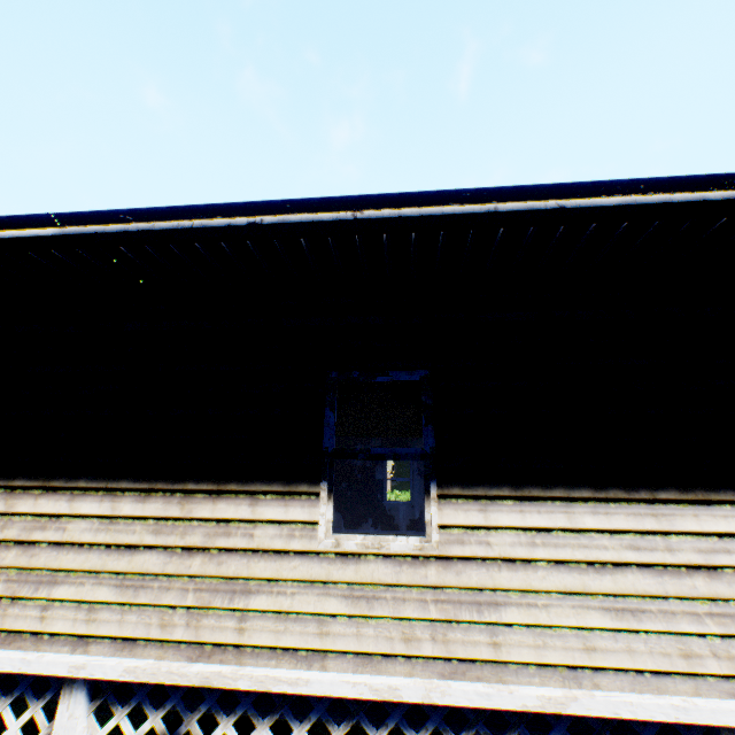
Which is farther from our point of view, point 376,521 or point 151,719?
point 376,521

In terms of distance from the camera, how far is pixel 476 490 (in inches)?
126

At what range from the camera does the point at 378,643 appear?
2.93 meters

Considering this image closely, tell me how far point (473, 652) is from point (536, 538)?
101cm

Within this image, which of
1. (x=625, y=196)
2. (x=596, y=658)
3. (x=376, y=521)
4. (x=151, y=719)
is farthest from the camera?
(x=376, y=521)

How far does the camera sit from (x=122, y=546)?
11.0 ft

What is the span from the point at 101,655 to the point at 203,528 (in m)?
1.24

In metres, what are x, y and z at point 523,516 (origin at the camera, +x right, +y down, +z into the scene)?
(1.32, 1.26, 3.11)

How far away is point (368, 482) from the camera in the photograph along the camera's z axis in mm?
12898

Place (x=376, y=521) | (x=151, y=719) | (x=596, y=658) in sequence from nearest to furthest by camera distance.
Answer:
(x=596, y=658) → (x=151, y=719) → (x=376, y=521)

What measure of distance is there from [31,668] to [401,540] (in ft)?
10.5

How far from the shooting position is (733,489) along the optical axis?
119 inches

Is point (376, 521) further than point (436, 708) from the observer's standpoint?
Yes

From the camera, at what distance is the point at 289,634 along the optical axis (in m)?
3.01

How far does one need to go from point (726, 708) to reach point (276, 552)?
3.41 metres

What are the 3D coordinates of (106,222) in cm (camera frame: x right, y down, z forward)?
(-208, -116, 292)

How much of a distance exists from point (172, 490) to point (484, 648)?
299 centimetres

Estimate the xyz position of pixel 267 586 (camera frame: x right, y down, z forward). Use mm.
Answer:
(-857, 1866, 3135)

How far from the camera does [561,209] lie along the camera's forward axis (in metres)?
2.60

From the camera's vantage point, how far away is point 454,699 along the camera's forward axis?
268 centimetres

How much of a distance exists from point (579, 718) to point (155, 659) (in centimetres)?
336

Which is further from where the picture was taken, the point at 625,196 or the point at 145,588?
the point at 145,588

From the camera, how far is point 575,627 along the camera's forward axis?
283cm
